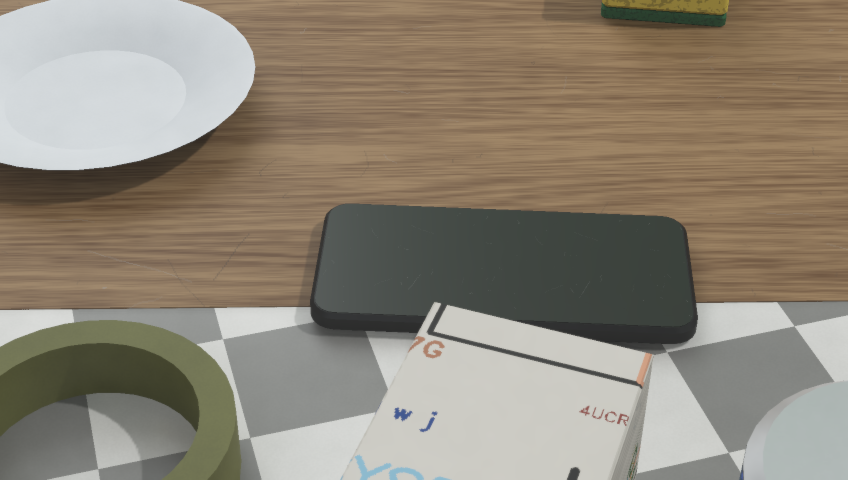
Looking through the camera, the phone located at (506, 270) is about 56.2 cm away.
The surface at (616, 453) and the plate located at (114, 80) differ in depth, and the closer of them is the surface at (616, 453).
In camera coordinates, the surface at (24, 131) has a depth of 63.9 cm.
Measured point to point, the plate located at (114, 80) and the surface at (24, 131) are 5.2 cm apart.
Measured from the camera, the closer of the surface at (630, 358) and the surface at (697, 23) is the surface at (630, 358).
Of the surface at (135, 31) and the surface at (795, 406), the one in front from the camera's view is the surface at (795, 406).
